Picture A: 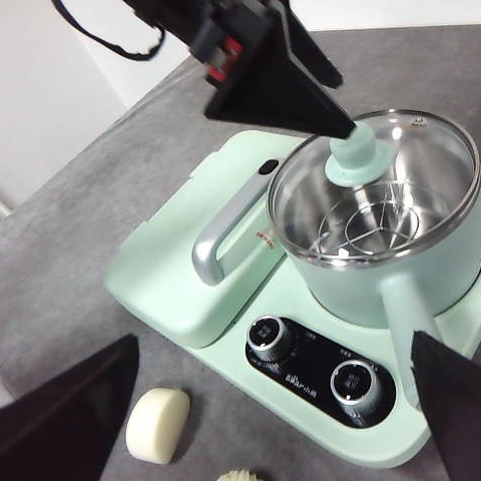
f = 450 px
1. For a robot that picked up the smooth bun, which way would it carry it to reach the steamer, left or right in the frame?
right
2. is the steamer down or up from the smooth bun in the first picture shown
up
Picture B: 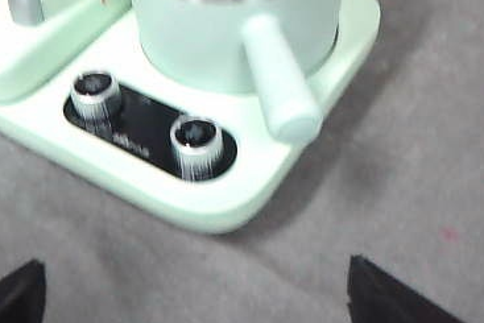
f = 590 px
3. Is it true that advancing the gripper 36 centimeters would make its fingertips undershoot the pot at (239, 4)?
nope
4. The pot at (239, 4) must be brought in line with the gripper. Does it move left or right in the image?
left
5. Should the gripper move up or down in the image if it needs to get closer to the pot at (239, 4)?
up
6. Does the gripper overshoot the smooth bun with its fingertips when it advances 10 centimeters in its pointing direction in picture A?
nope
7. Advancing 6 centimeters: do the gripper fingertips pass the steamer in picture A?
nope
